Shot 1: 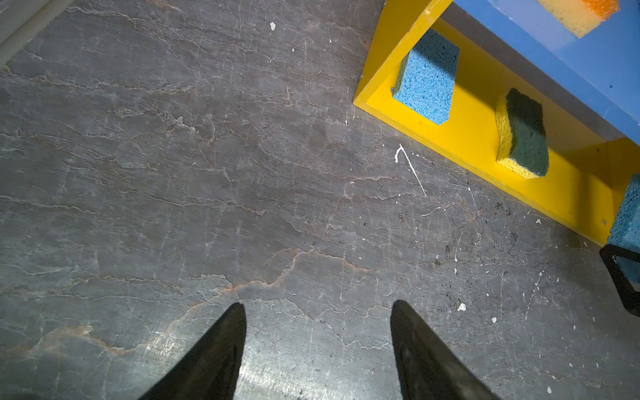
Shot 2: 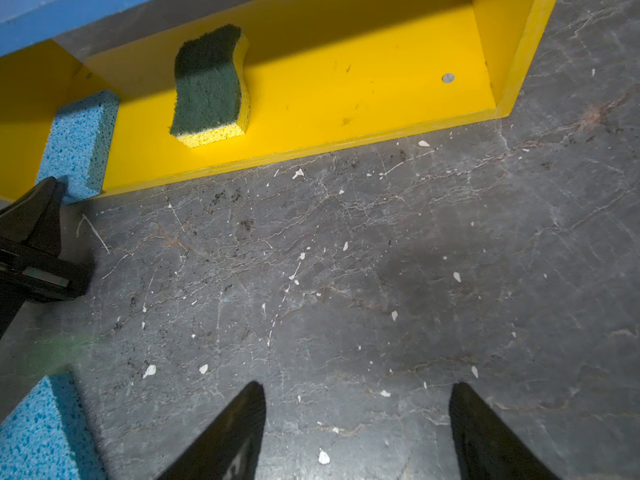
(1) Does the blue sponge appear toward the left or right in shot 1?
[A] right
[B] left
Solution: A
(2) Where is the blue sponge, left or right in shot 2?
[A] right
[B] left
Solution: B
